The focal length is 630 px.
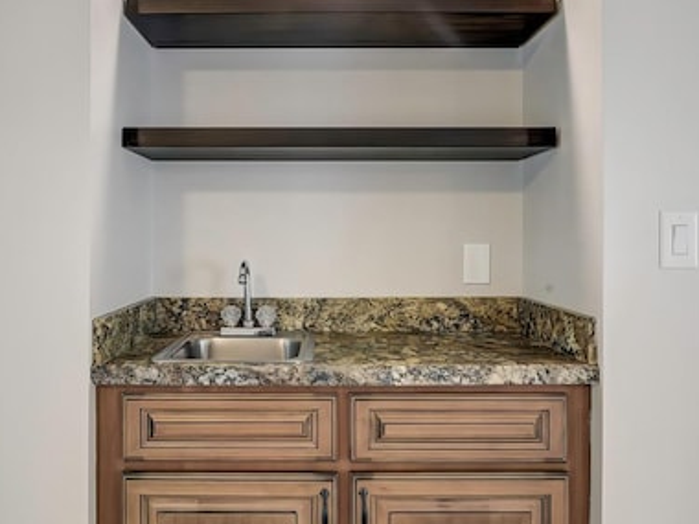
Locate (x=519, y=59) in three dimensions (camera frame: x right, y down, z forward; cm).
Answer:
(55, -66, 205)

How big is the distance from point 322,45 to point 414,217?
2.09ft

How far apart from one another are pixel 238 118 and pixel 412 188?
2.03 feet

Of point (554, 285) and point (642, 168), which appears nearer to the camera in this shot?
point (642, 168)

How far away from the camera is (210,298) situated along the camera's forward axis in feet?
6.66

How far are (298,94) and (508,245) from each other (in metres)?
0.84

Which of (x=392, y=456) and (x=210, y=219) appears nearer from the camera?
(x=392, y=456)

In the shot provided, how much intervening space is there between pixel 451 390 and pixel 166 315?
3.19ft

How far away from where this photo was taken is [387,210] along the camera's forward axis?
206cm

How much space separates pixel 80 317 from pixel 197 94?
2.88 feet

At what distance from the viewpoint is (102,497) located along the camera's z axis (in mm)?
1492

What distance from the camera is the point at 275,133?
5.37ft

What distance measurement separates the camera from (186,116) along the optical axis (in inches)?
78.3

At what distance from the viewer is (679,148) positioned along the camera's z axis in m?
1.50

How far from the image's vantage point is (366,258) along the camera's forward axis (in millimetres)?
2067

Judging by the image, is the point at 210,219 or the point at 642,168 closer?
the point at 642,168

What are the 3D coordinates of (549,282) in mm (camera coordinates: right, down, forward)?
(567, 52, 1865)

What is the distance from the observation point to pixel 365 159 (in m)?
1.97

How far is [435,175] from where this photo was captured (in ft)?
6.77

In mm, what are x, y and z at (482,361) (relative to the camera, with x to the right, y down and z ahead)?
(319, 236, 1581)

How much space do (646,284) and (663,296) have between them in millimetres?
49
